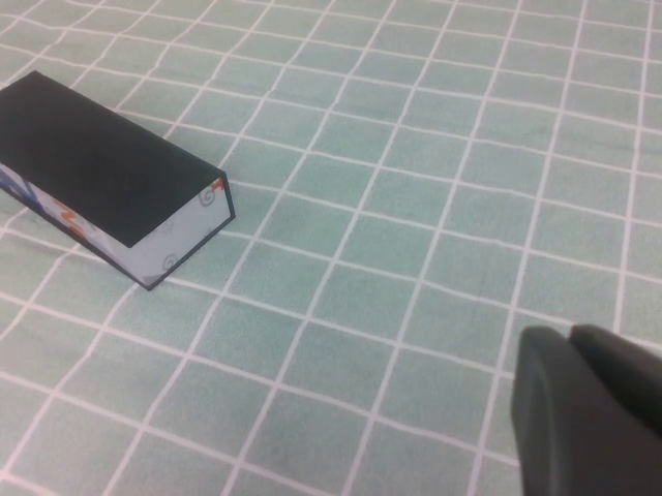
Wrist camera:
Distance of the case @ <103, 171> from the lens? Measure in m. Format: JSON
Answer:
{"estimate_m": 0.35}
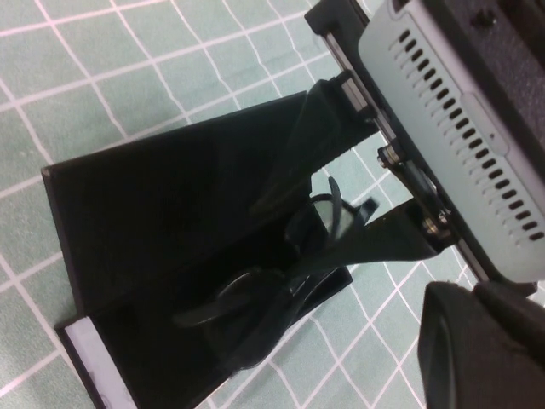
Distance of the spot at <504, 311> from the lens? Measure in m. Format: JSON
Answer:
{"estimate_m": 0.10}
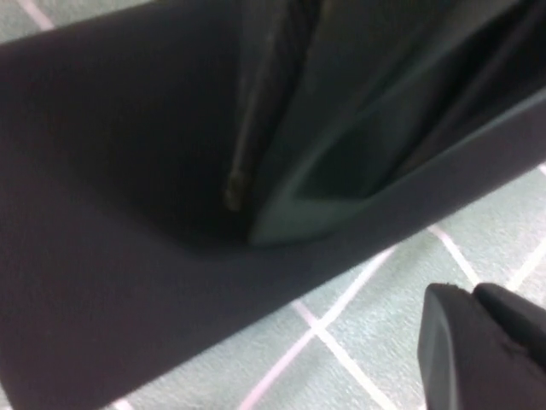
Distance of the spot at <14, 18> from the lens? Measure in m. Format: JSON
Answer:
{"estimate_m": 0.12}
